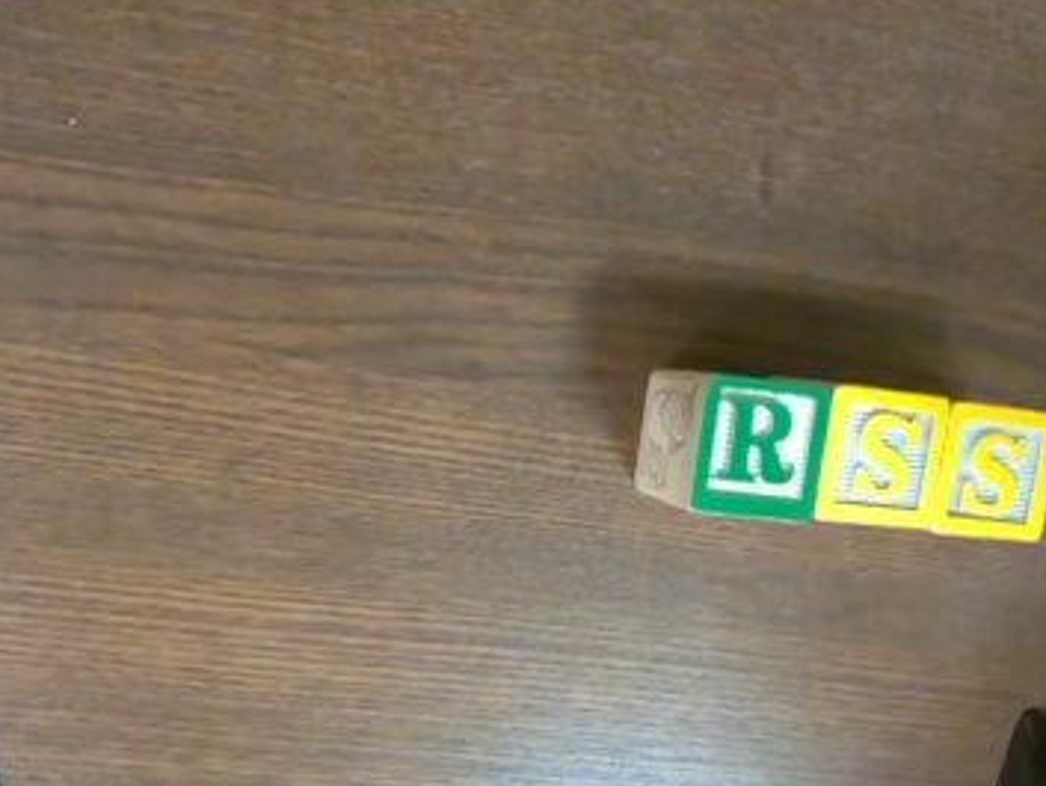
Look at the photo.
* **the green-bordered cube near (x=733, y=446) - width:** 4.0 centimetres.
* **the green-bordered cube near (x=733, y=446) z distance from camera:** 20.5 centimetres.
